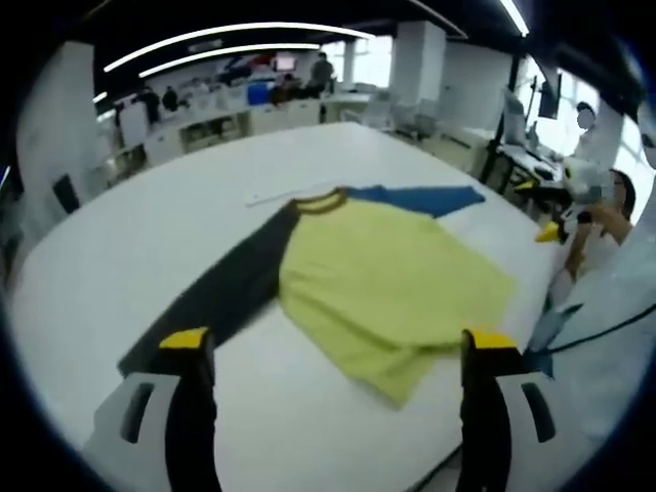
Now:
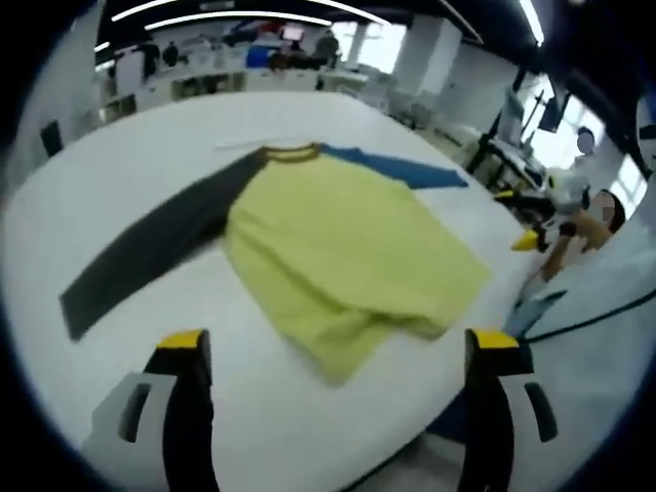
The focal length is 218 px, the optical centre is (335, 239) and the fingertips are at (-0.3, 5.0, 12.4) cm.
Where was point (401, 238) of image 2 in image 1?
[434, 271]
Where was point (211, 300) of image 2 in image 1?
[281, 357]
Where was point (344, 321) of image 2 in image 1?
[398, 357]
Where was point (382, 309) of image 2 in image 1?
[427, 341]
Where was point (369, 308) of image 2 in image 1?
[415, 342]
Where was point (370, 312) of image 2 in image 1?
[417, 346]
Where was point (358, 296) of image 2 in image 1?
[405, 333]
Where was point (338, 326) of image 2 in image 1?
[394, 362]
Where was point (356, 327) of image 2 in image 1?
[407, 360]
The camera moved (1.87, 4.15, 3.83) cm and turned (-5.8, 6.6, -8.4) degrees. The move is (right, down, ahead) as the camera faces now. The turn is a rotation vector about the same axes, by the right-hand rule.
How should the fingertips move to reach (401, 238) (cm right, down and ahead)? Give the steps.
Match in image 1: (434, 271)
Lens distortion: too large to triangulate
Estimated depth ~ 32.2 cm
Right of the camera ~ 9.9 cm
Down from the camera ~ -0.2 cm
From the fingertips = (right, down, depth) - fingertips = (9.9, -0.2, 32.2) - (-0.3, 5.0, 12.4) = (10.2, -5.2, 19.8) cm
If I closed now, would that point be between the fingertips? no
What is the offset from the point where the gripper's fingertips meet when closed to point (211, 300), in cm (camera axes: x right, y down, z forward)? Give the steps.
Match in image 1: (281, 357)
Lens distortion: too large to triangulate
Estimated depth ~ 19.5 cm
Right of the camera ~ -13.0 cm
Down from the camera ~ 6.4 cm
From the fingertips = (right, down, depth) - fingertips = (-13.0, 6.4, 19.5) - (-0.3, 5.0, 12.4) = (-12.7, 1.4, 7.1) cm
If I closed now, would that point be between the fingertips? no
